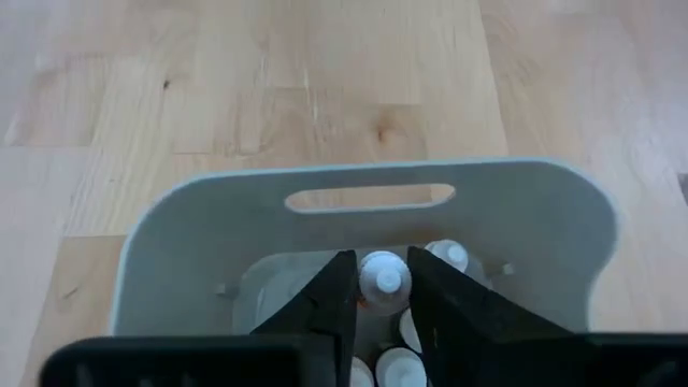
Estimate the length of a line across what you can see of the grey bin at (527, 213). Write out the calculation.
Actual span ≈ 13.3 cm
Edges: (124, 249), (614, 243)
Apparent span = √((614 − 124)² + (249 − 243)²) = 490 px
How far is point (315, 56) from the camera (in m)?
0.210
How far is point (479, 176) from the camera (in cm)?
10.3
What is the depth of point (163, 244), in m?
0.093
